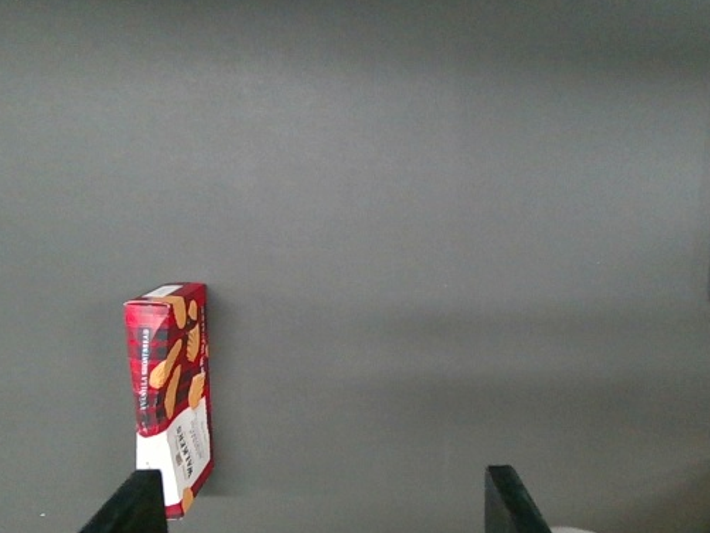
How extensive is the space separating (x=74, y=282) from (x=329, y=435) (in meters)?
0.30

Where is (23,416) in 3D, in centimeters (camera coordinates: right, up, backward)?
(-34.0, -15.4, -55.7)

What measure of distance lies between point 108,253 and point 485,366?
1.282 ft

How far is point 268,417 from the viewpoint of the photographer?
560 mm

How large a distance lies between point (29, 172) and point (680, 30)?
24.72 inches

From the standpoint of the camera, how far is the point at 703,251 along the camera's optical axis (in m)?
0.54

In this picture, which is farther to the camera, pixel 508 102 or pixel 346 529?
pixel 346 529

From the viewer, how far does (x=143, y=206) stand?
0.54 metres

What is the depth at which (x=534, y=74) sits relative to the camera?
0.52 meters

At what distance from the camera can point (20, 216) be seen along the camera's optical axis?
1.757 feet

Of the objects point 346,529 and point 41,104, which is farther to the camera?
point 346,529

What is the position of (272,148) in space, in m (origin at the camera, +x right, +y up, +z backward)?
(-0.078, 0.112, -0.529)

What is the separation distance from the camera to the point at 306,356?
1.813 feet

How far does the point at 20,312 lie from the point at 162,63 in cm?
28.1

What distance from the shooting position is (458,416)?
0.56 m

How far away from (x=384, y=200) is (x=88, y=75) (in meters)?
0.30

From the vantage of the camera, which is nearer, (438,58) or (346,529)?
(438,58)

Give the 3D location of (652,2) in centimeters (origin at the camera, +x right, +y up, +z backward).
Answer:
(27.4, 24.3, -51.3)

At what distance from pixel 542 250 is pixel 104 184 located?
42.9 cm

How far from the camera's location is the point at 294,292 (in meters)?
0.55

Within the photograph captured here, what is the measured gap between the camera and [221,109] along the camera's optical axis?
52.5cm
